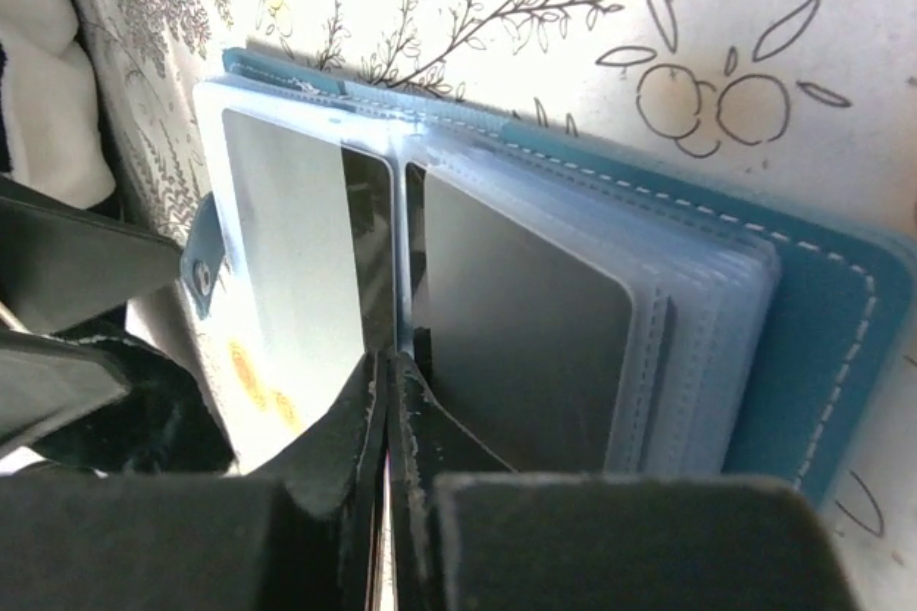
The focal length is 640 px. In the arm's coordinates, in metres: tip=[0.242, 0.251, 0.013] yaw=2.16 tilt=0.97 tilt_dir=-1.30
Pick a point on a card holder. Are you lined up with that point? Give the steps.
Card holder: at (850, 340)
Spot straight below the gripper: (422, 348)
Error right in the picture ≈ 0.077 m
Error up in the picture ≈ 0.054 m
Picture right, in the arm's axes = (cos(yaw), sin(yaw)) = (cos(2.16), sin(2.16)) = (-0.556, 0.831)
Picture up, in the arm's axes = (-sin(yaw), cos(yaw)) = (-0.831, -0.556)
Move = error right * picture right + error up * picture up = 0.077 * (-0.556, 0.831) + 0.054 * (-0.831, -0.556) = (-0.088, 0.034) m
Goal = tip + move = (0.242, 0.251) + (-0.088, 0.034) = (0.154, 0.285) m
Length of the move = sqrt((-0.088)^2 + 0.034^2) = 0.094 m
Lined up (within 0.02 m)? 0.094 >= 0.02, so no
